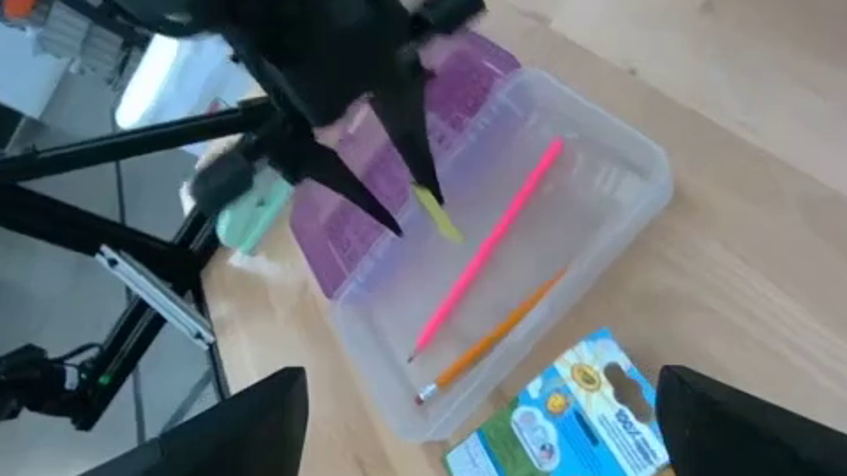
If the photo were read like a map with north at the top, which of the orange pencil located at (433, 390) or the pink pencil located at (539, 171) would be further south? The orange pencil
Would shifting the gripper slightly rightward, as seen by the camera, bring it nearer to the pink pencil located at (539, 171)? Yes
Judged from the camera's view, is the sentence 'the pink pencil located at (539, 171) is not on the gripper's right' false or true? False
